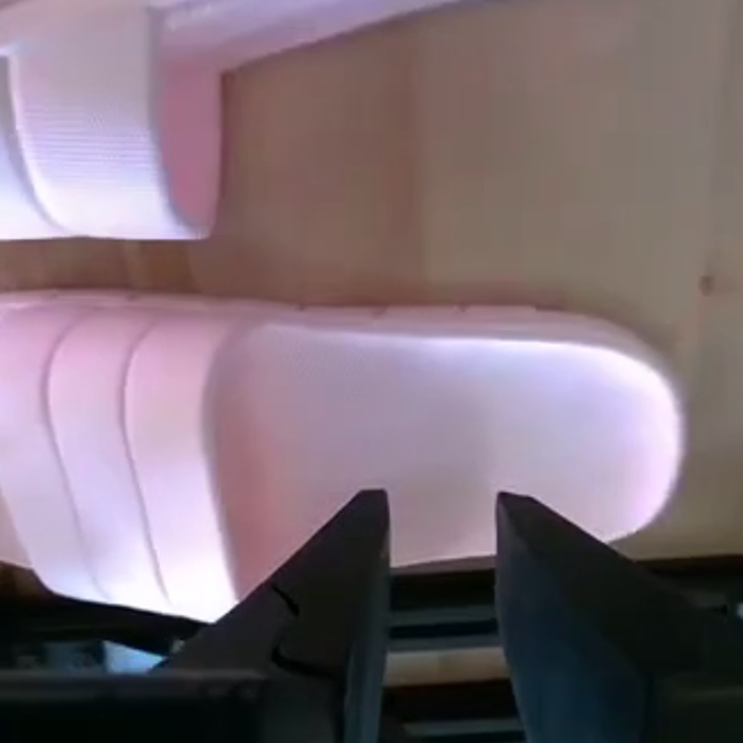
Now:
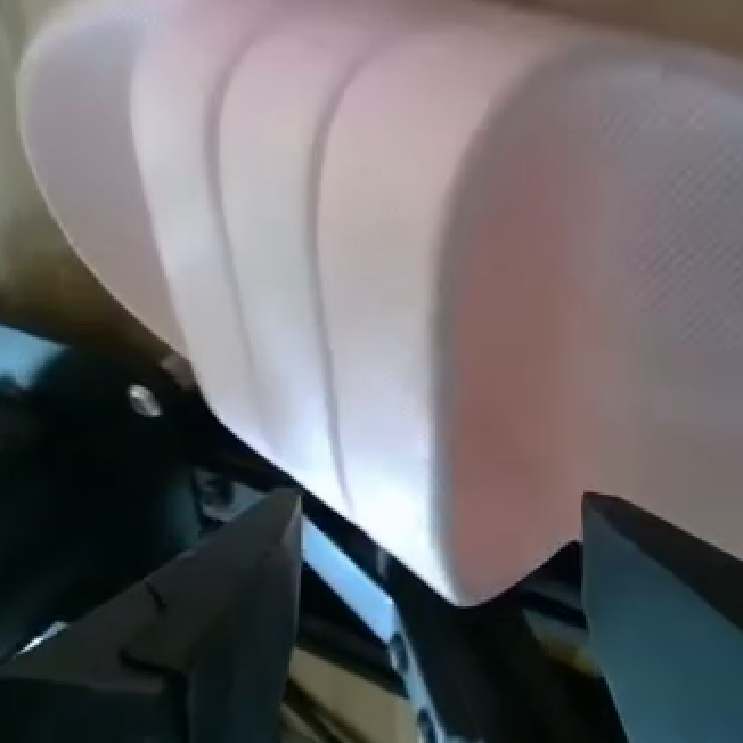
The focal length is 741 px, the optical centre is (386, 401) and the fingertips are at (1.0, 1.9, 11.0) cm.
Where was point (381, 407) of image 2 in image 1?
[178, 525]
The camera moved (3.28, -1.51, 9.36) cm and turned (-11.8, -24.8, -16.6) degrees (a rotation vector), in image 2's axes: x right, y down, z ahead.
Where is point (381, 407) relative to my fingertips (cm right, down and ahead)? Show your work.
Match in image 1: (178, 525)
Lens distortion: small
Corrected for the turn = (178, 525) rotated by (11.8, 24.8, 16.6) degrees = (498, 353)
Disparity in x = 498 - 381 = 117 px
Pixels from centre = 498 - 386 = 112 px
Depth = (focal length * move right - pixels from centre * move ahead) / disparity = (741 * 3.28 - 112 * 9.36) / 117 = (2430.48 - 1048.32) / 117 = 1382.16 / 117 = 11.8 cm
Right of the camera = (x - centre x) * depth / focal length = (381 - 386) * 11.8 / 741 = -0.1 cm
Down from the camera = (y - centre y) * depth / focal length = (407 - 401) * 11.8 / 741 = 0.1 cm
Offset = (right, down, depth) - fingertips = (-0.1, 0.1, 11.8) - (1.0, 1.9, 11.0) = (-1.1, -1.8, 0.8) cm
Between the fingers? maybe
